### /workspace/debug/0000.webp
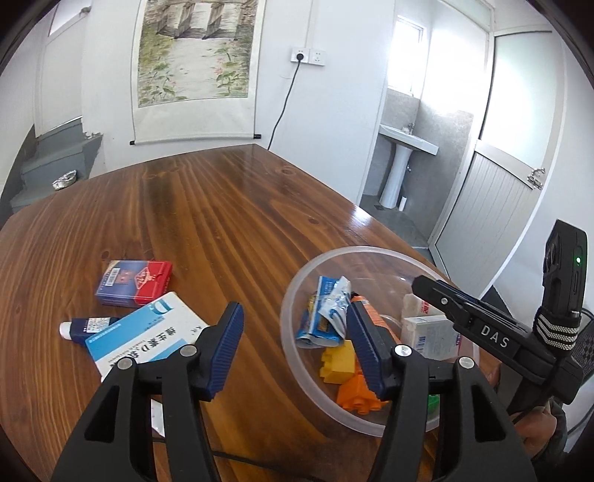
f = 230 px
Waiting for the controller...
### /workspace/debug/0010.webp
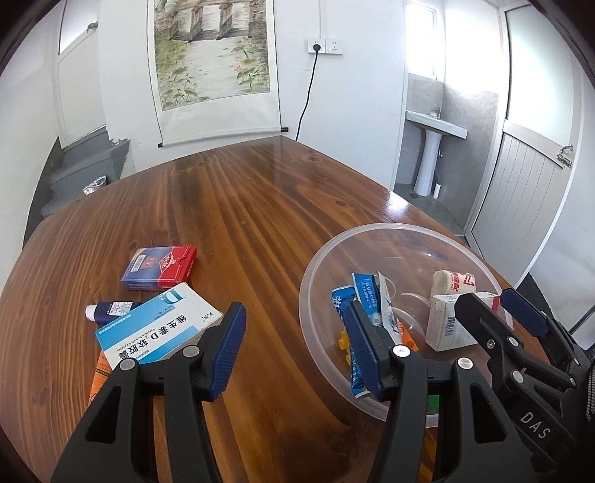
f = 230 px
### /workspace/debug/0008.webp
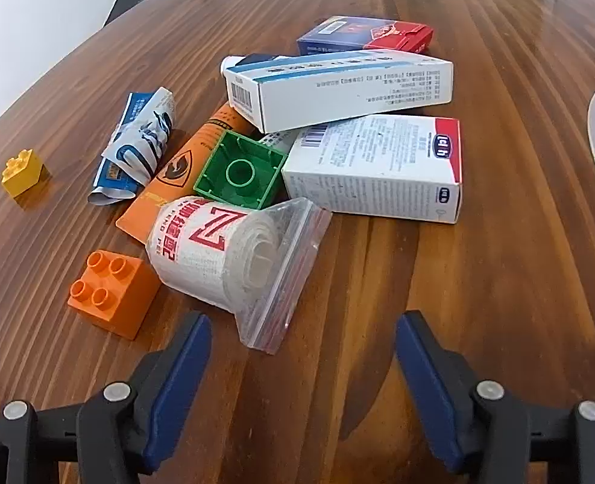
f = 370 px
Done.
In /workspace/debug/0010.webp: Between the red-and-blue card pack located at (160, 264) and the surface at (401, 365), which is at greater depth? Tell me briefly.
That's the red-and-blue card pack located at (160, 264).

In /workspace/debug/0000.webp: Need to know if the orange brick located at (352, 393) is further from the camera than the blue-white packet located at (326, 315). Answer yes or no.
No

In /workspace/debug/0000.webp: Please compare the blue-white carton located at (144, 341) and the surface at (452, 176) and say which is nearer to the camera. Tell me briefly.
The blue-white carton located at (144, 341) is nearer the lens.

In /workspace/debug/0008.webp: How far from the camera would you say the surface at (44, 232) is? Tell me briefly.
About 21.0 centimetres from the camera.

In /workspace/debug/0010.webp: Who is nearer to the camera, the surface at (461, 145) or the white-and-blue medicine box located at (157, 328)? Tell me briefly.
Should be the white-and-blue medicine box located at (157, 328).

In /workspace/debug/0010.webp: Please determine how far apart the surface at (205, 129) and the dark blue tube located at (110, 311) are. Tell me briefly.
They're about 118.4 centimetres apart.

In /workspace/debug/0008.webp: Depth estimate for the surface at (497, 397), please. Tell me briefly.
7.1 centimetres.

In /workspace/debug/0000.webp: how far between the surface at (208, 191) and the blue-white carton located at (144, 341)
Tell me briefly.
Around 33.3 centimetres, point to point.

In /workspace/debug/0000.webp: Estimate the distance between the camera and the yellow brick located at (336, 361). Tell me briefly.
Its depth is about 16.3 centimetres.

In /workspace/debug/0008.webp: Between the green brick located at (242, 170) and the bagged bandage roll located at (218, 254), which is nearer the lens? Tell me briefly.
The closer one is the bagged bandage roll.

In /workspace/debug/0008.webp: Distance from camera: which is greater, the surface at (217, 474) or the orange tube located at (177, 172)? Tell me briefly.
The orange tube located at (177, 172) is farther.

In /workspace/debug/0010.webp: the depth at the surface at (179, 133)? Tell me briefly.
Estimated at 107.8 centimetres.

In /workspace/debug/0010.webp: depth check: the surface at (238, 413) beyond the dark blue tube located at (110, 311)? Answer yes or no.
No

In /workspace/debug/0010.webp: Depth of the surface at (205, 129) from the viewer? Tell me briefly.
Estimated at 107.3 centimetres.

